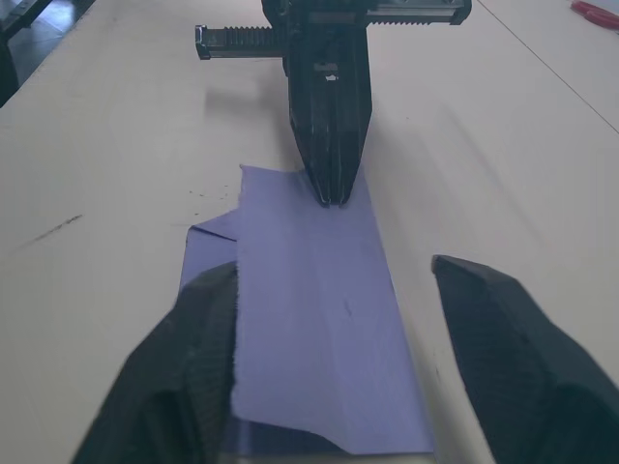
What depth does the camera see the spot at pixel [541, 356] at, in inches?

~2.4 inches

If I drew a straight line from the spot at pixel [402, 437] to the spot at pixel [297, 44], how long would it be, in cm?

~14.7 centimeters

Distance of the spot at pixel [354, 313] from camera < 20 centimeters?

yes

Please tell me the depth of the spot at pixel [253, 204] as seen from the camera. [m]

~0.151 meters

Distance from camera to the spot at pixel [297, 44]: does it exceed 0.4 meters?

no

